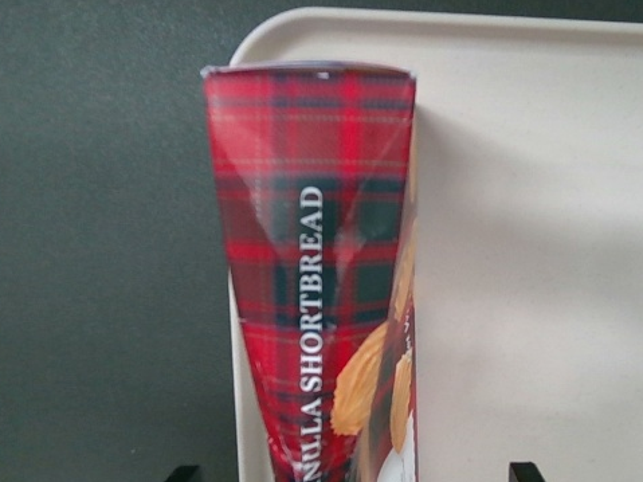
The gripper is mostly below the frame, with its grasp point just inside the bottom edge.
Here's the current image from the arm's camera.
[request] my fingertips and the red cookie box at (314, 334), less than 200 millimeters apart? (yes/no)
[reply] yes
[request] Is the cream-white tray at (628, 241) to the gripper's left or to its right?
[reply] right
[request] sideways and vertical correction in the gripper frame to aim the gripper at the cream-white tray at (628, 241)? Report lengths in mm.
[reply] 108 millimeters right and 68 millimeters up
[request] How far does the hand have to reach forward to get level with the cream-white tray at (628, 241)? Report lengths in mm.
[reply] 58 millimeters
